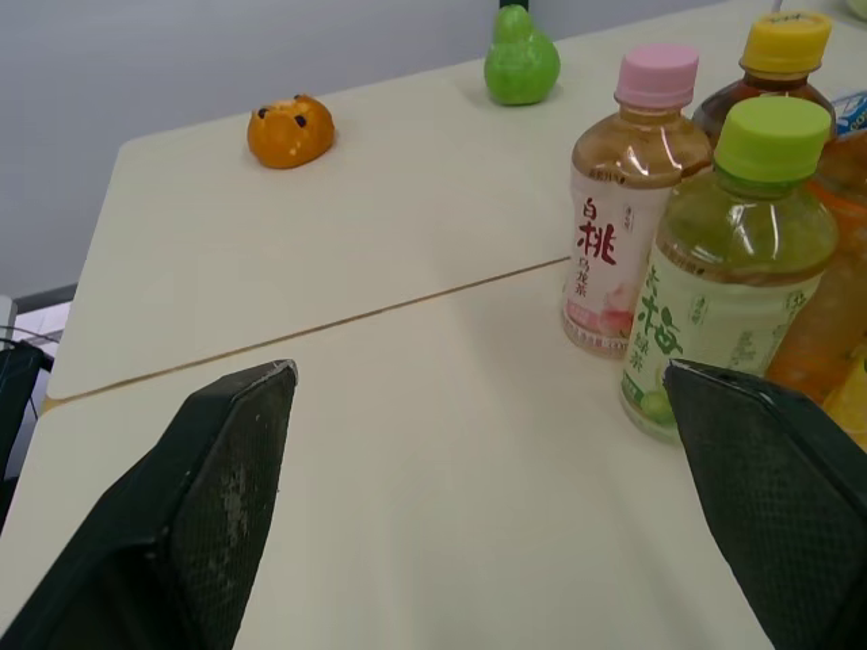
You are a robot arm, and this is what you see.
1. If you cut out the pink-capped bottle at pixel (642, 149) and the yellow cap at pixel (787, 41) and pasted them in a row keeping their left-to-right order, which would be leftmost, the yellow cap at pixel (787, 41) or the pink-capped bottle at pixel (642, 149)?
The pink-capped bottle
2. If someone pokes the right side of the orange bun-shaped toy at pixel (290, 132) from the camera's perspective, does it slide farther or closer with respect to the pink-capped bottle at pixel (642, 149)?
Farther
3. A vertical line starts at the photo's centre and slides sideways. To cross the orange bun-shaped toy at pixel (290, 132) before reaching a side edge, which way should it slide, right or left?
Left
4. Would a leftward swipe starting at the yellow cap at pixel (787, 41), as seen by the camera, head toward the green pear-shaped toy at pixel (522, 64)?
Yes
